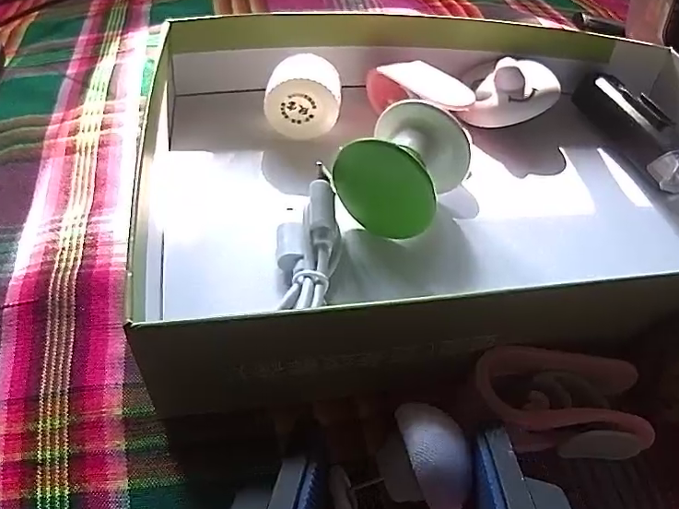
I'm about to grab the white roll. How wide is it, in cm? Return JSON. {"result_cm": 2.7}
